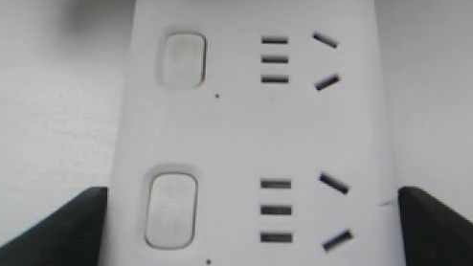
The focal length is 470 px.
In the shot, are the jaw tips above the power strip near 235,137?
no
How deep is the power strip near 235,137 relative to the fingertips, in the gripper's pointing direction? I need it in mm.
9
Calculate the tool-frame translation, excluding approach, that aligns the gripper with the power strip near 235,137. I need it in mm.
left by 6, up by 25
